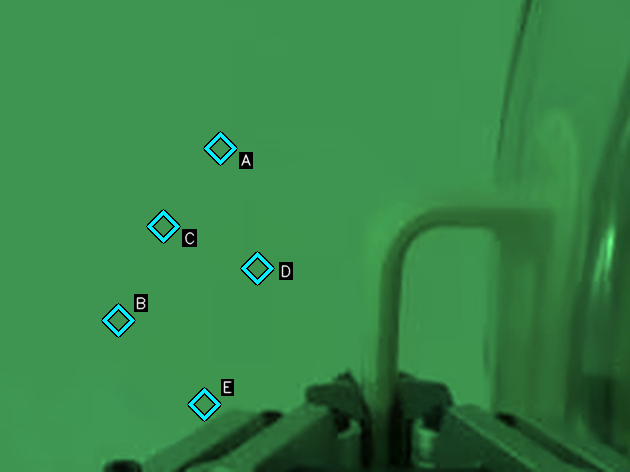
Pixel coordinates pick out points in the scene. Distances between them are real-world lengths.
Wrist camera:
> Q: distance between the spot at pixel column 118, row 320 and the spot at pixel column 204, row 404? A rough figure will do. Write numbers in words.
seven centimetres
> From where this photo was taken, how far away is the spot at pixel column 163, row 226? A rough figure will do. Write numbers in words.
forty-nine centimetres
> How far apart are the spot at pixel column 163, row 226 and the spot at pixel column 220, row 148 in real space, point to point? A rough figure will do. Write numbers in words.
six centimetres
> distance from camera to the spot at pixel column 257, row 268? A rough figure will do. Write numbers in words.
forty-nine centimetres
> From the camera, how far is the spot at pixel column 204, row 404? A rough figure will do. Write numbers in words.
fifty-two centimetres
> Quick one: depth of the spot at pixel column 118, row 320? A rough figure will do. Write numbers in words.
fifty centimetres
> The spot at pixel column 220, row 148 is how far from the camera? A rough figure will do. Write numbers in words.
forty-seven centimetres
